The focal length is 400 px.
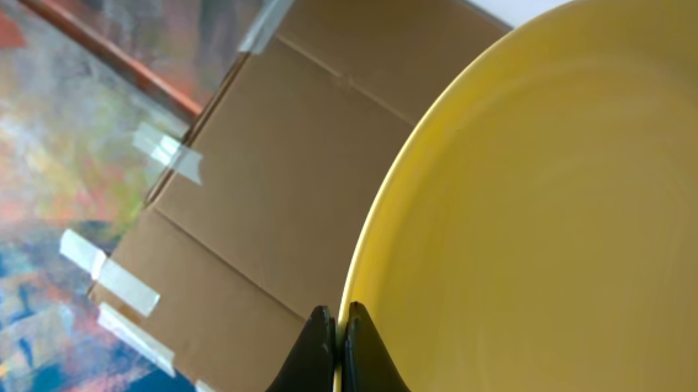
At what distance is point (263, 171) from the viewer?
713mm

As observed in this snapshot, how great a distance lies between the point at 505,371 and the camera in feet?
0.413

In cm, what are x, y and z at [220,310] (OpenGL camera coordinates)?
(-23.3, -20.6, -71.6)

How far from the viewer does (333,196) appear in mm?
703

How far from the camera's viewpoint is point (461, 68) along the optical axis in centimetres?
68.6

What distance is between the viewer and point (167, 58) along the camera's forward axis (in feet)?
2.426

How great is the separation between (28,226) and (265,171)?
1.604ft

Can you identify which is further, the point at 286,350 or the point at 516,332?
the point at 286,350

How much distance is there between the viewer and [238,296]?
71.4cm

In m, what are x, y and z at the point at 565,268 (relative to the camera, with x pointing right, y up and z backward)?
(0.068, -0.023, -0.129)

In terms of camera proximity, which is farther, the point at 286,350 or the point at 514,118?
the point at 286,350

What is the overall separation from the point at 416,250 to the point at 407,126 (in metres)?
0.597

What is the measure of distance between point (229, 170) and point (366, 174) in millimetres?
248

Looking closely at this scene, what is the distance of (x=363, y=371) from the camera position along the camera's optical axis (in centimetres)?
6.6

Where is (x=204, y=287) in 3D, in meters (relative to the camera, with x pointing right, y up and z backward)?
(-0.264, -0.167, -0.719)

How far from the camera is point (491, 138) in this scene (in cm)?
12.0

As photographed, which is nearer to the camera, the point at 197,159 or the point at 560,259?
the point at 560,259

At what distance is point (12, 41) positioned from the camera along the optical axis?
760 millimetres

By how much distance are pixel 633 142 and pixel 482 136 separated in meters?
0.053

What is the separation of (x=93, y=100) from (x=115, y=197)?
0.641 feet

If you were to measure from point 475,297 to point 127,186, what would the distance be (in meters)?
0.770
